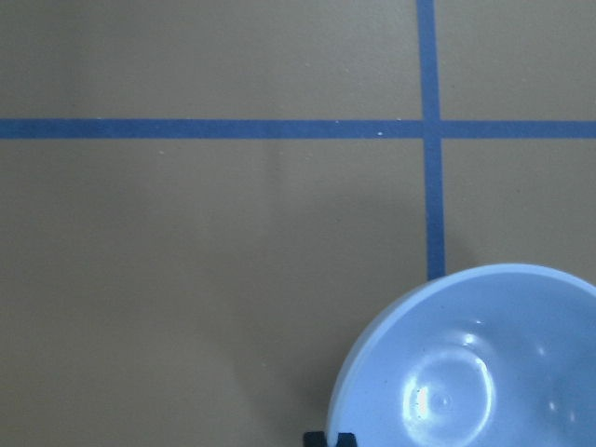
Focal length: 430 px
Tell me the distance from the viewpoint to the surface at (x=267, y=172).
Approximately 21.8 cm.

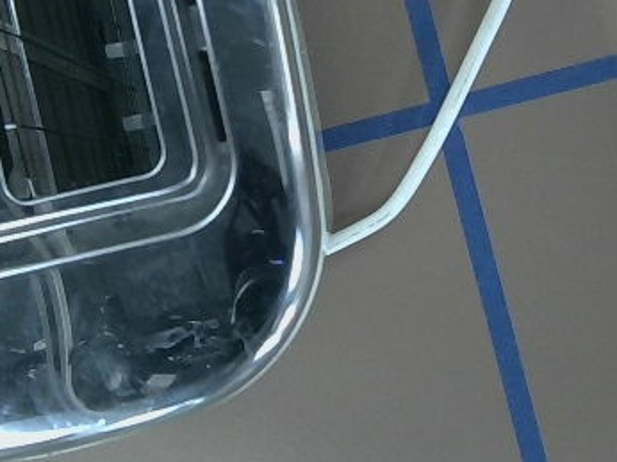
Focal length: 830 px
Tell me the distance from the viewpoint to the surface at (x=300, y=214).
Approximately 18.3 cm.

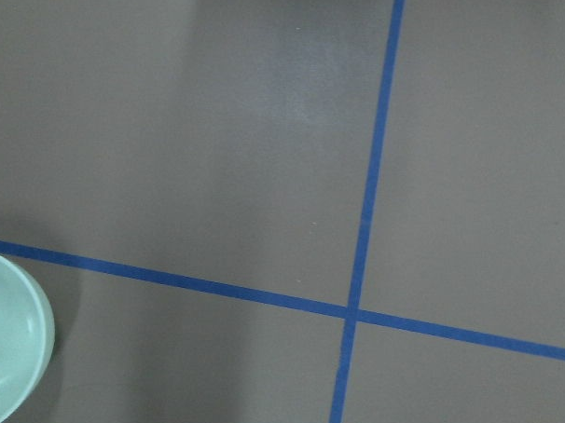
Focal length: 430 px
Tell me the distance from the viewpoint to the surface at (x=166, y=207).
Approximately 36.5 cm.

